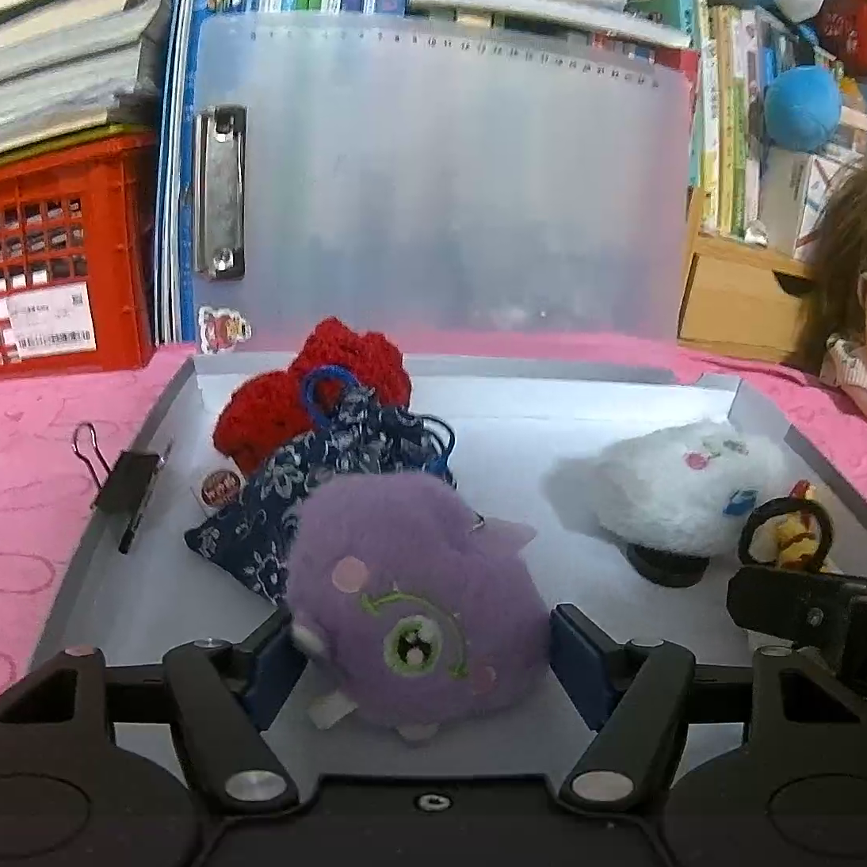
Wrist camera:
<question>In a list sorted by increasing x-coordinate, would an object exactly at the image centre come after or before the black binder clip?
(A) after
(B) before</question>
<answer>A</answer>
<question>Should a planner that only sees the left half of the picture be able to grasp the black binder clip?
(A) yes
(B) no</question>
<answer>A</answer>
